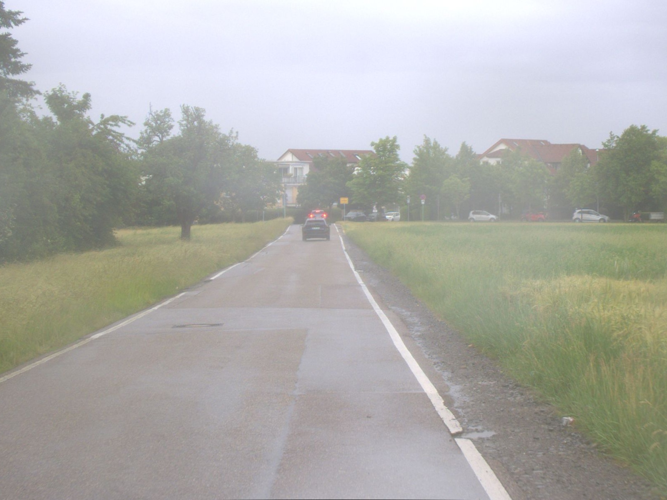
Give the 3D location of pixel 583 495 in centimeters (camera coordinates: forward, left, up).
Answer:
(800, -140, -137)

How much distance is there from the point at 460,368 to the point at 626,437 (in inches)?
219

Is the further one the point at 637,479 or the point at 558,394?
the point at 558,394

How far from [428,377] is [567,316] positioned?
4.85 feet

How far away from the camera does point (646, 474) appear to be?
26.8 ft

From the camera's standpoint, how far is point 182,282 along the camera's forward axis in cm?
3500

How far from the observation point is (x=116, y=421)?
11.1 meters

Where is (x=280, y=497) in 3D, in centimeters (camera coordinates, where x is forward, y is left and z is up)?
(797, 29, -137)

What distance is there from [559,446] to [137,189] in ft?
213

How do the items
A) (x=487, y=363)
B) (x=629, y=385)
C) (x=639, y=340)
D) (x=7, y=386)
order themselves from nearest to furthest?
(x=629, y=385)
(x=639, y=340)
(x=7, y=386)
(x=487, y=363)

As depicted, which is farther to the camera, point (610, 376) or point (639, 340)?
point (639, 340)

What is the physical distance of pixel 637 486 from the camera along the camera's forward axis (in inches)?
315

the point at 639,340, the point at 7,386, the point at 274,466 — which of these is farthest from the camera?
the point at 7,386

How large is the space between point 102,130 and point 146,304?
142 ft

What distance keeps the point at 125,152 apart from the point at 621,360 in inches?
2450

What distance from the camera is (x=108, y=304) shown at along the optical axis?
79.3ft

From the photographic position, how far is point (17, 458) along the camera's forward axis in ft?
31.1

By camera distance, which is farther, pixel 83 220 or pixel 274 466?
pixel 83 220

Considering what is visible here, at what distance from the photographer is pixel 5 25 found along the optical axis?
57096 millimetres

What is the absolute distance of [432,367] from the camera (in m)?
14.7

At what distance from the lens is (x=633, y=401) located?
948 centimetres

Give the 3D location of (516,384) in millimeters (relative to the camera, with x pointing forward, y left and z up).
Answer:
(13317, -1707, -1244)

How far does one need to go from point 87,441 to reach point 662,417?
4007 millimetres
